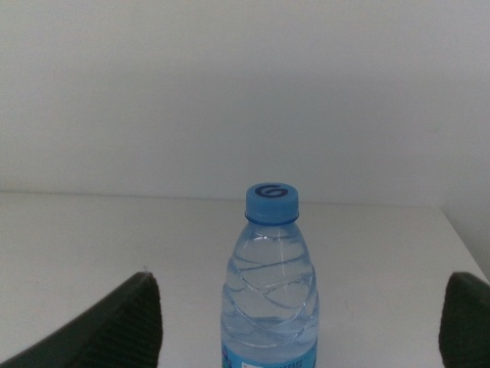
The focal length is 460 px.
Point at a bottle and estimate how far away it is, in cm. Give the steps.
Position in the image: (270, 301)
Edges: (227, 275), (314, 275)
Size in pixels = 314 − 227 = 87 px
Physical size ≈ 5.4 cm
Distance = focal length × physical size ÷ size in pixels = 460 × 5.4 ÷ 87 = 28.6 cm
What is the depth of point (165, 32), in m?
0.580
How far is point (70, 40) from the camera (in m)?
0.588
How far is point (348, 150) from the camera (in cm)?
62.9
